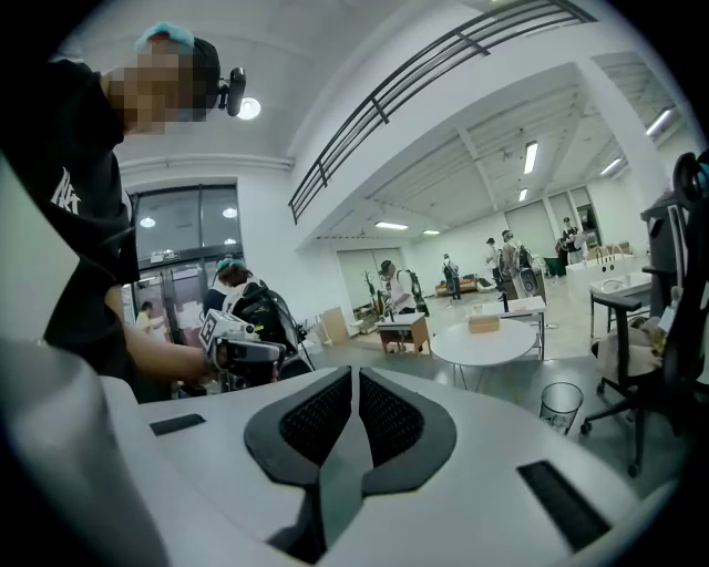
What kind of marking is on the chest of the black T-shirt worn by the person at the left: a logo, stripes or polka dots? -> Logo
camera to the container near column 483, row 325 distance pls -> 0.70 m
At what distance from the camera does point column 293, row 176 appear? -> 3.77 m
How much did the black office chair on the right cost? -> Can't tell from a photo
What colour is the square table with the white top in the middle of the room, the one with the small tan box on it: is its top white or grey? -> Round
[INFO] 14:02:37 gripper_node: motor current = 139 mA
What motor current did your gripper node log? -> 139 mA
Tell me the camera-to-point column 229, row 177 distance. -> 2.94 m
